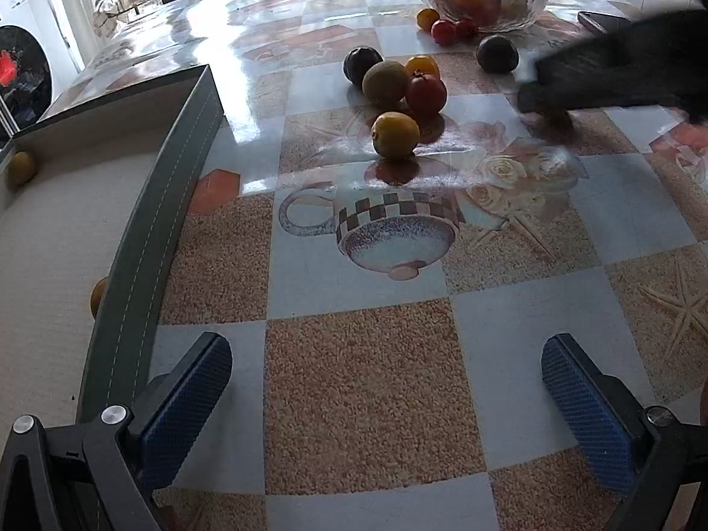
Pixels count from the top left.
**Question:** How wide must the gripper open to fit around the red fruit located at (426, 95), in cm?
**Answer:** 2.2 centimetres

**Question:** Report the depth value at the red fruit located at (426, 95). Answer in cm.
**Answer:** 18.5 centimetres

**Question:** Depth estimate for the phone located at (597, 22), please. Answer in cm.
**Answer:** 29.3 centimetres

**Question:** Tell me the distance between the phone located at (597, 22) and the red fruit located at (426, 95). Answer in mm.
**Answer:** 265 millimetres

